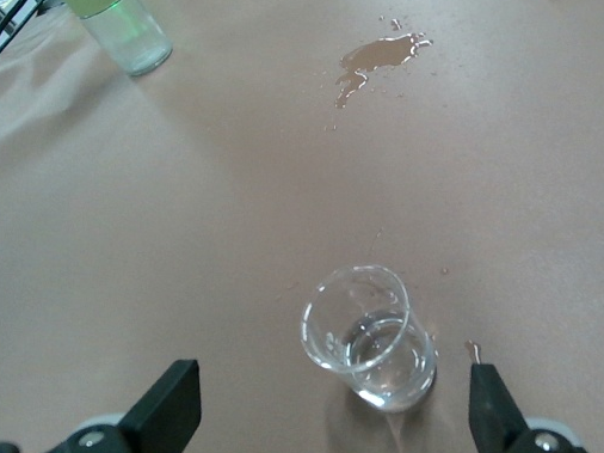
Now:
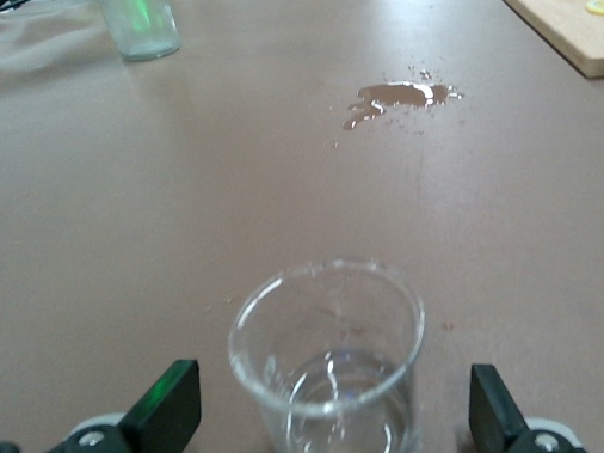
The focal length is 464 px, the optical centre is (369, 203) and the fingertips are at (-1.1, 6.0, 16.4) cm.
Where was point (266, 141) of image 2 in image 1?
[278, 137]
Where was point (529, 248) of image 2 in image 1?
[501, 191]
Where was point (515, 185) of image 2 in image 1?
[485, 132]
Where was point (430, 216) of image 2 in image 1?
[420, 180]
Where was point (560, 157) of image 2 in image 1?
[522, 91]
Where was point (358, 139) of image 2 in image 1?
[351, 116]
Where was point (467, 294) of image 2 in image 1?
[456, 242]
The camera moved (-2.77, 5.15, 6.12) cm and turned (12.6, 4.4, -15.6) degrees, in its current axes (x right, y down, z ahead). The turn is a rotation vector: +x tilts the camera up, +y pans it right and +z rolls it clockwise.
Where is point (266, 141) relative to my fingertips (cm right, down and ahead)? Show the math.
In image 1: (278, 137)
Lens distortion: small
Without the rotation = (278, 137) rotated by (-12.6, -4.4, 15.6) degrees = (250, 211)
Shift in y = 211 - 141 = 70 px
Pixels from centre = 211 - 203 = 8 px
Depth = (focal length · move down - pixels from centre · move ahead) / shift = (464 · 5.15 - 8 · 6.12) / 70 = (2389.6 - 48.96) / 70 = 2340.64 / 70 = 33.4 cm
Right of the camera = (x - centre x) · depth / focal length = (266 - 369) · 33.4 / 464 = -7.4 cm
Down from the camera = (y - centre y) · depth / focal length = (141 - 203) · 33.4 / 464 = -4.5 cm
From the fingertips = (right, down, depth) - fingertips = (-7.4, -4.5, 33.4) - (-1.1, 6.0, 16.4) = (-6.3, -10.5, 17.0) cm
Would closing now pinch that exact spot? no
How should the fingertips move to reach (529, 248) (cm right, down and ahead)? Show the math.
In image 1: (501, 191)
Lens distortion: small
Without the rotation = (501, 191) rotated by (-12.6, -4.4, 15.6) degrees = (451, 324)
Shift in x = 451 - 529 = -78 px
Pixels from centre = 451 - 369 = 82 px
Depth = (focal length · move right - pixels from centre · move ahead) / shift = (464 · (-2.77) - 82 · 6.12) / (-78) = (-1285.28 - 501.84) / (-78) = -1787.12 / (-78) = 22.9 cm
Right of the camera = (x - centre x) · depth / focal length = (529 - 369) · 22.9 / 464 = 7.9 cm
Down from the camera = (y - centre y) · depth / focal length = (248 - 203) · 22.9 / 464 = 2.2 cm
From the fingertips = (right, down, depth) - fingertips = (7.9, 2.2, 22.9) - (-1.1, 6.0, 16.4) = (9.0, -3.8, 6.5) cm
Would closing now pinch that exact spot? no
